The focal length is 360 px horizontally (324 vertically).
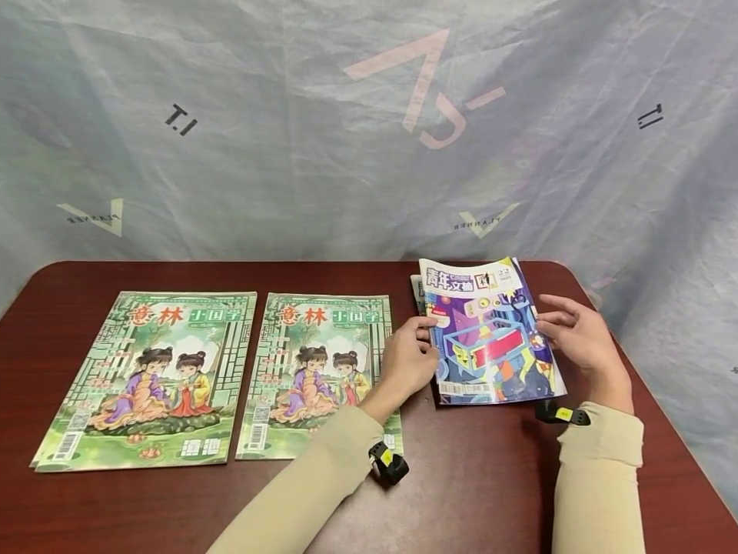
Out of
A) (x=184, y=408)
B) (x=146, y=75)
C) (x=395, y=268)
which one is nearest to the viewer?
(x=146, y=75)

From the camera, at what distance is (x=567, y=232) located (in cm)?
70.0

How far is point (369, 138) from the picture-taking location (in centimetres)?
45.5

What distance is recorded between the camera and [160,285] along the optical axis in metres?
0.626

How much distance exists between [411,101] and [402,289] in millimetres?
347

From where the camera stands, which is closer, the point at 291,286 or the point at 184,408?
the point at 184,408

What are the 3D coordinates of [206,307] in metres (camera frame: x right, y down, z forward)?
(-0.267, 0.055, 0.595)

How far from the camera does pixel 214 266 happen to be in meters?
0.677

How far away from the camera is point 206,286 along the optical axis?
63.2 cm

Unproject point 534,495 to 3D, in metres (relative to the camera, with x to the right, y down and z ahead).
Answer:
(0.206, 0.303, 0.454)

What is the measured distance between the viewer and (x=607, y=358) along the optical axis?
17.47 inches

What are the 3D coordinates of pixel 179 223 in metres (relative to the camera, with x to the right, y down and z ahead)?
(-0.300, -0.094, 0.577)

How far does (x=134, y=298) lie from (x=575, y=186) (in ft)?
2.489

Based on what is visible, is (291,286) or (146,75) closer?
(146,75)

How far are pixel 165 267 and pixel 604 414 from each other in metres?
0.712

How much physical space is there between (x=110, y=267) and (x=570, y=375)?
79.0 centimetres

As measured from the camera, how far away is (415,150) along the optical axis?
1.584 ft

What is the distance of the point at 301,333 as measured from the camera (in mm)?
582

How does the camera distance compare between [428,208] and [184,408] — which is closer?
[184,408]

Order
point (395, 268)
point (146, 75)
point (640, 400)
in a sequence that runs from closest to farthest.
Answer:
point (146, 75), point (640, 400), point (395, 268)

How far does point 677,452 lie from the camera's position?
49.3 centimetres

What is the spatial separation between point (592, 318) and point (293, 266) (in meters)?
0.498

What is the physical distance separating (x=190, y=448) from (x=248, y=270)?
0.335m
